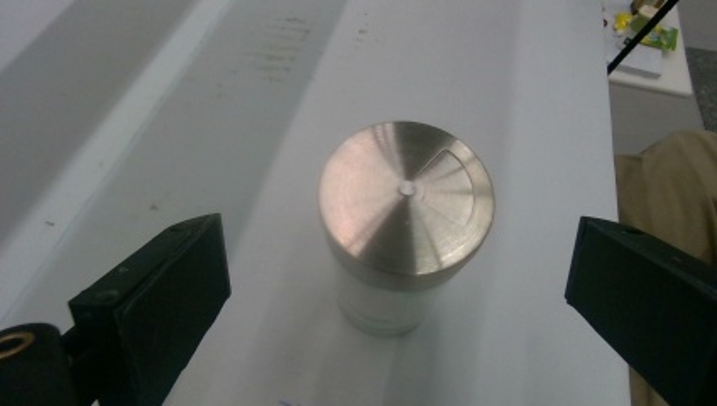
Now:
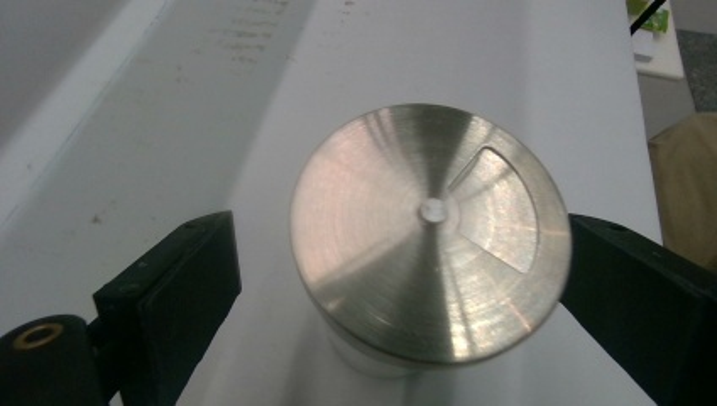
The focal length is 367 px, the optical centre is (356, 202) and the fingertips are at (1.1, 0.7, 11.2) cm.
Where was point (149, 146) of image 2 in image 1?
[195, 149]
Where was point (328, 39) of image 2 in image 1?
[344, 62]
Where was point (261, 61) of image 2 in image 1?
[287, 81]
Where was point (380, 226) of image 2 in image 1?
[374, 197]
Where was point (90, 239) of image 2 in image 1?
[150, 222]
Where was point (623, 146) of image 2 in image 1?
[589, 152]
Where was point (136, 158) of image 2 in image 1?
[184, 158]
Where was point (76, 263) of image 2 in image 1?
[137, 240]
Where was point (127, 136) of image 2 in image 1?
[177, 140]
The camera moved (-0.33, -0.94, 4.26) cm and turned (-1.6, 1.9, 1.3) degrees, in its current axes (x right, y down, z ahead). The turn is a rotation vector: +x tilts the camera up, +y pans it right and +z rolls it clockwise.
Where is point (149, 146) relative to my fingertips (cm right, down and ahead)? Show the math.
Match in image 1: (195, 149)
Lens distortion: small
Corrected for the turn = (195, 149) rotated by (1.6, -1.9, -1.3) degrees = (178, 141)
Parallax in x = 178 - 149 = 29 px
Pixels from centre = 178 - 356 = -178 px
Depth = (focal length · move right - pixels from centre · move ahead) / parallax = (367 · (-0.33) - (-178) · 4.26) / 29 = (-121.11 - (-758.28)) / 29 = 637.17 / 29 = 22.0 cm
Right of the camera = (x - centre x) · depth / focal length = (149 - 356) · 22.0 / 367 = -12.4 cm
Down from the camera = (y - centre y) · depth / focal length = (146 - 202) · 22.0 / 367 = -3.4 cm
Offset = (right, down, depth) - fingertips = (-12.4, -3.4, 22.0) - (1.1, 0.7, 11.2) = (-13.5, -4.1, 10.8) cm
Between the fingers? no
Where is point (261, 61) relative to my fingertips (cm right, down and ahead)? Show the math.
Match in image 1: (287, 81)
Lens distortion: small
Corrected for the turn = (287, 81) rotated by (1.6, -1.9, -1.3) degrees = (271, 70)
Parallax in x = 271 - 261 = 10 px
Pixels from centre = 271 - 356 = -85 px
Depth = (focal length · move right - pixels from centre · move ahead) / parallax = (367 · (-0.33) - (-85) · 4.26) / 10 = (-121.11 - (-362.1)) / 10 = 240.99 / 10 = 24.1 cm
Right of the camera = (x - centre x) · depth / focal length = (261 - 356) · 24.1 / 367 = -6.2 cm
Down from the camera = (y - centre y) · depth / focal length = (61 - 202) · 24.1 / 367 = -9.3 cm
Offset = (right, down, depth) - fingertips = (-6.2, -9.3, 24.1) - (1.1, 0.7, 11.2) = (-7.3, -10.0, 12.9) cm
Between the fingers? no
